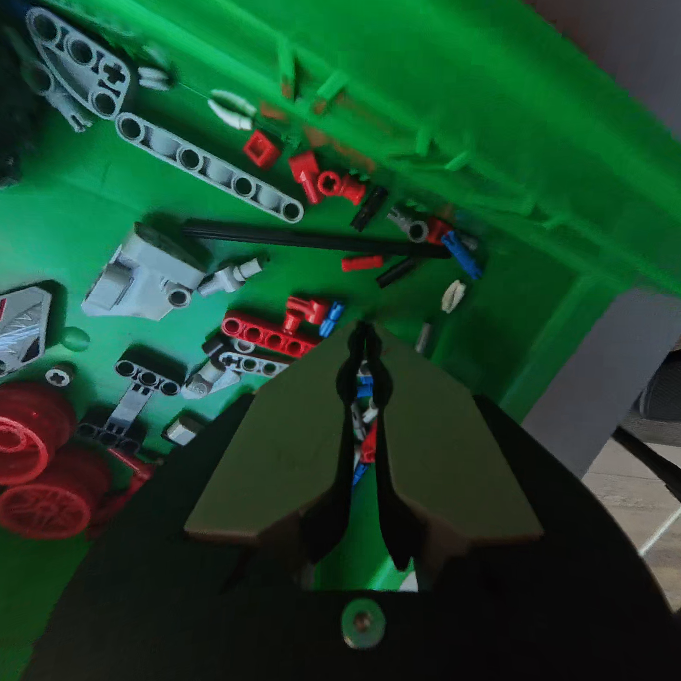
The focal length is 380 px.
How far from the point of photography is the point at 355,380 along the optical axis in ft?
0.353

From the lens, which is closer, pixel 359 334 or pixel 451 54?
pixel 451 54

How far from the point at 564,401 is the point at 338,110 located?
18.5cm

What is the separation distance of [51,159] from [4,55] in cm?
2.8

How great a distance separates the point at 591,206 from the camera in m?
0.059

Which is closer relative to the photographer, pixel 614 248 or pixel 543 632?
pixel 543 632

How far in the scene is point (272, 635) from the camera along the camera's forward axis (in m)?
0.047

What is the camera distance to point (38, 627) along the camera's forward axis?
141 mm

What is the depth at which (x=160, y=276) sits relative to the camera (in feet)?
0.440

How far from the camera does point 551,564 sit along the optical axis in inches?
2.20

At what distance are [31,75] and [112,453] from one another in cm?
12.5

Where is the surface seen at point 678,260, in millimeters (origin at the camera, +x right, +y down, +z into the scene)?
(60, -14, 63)

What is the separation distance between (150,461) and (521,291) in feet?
0.543

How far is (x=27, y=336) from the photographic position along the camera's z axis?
0.436 ft

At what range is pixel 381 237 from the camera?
0.466 ft

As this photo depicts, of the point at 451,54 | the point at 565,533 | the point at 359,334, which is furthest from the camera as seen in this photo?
the point at 359,334

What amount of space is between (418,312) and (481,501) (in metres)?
0.099

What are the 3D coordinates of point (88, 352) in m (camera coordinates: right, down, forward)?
(-0.091, 0.005, 0.146)

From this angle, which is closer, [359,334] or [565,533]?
[565,533]

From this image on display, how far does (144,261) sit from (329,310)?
0.062m

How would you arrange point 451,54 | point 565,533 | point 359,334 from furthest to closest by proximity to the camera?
point 359,334 > point 565,533 > point 451,54

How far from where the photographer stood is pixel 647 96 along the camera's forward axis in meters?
0.134

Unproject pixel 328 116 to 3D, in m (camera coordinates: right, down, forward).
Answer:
(-0.002, -0.044, 0.078)
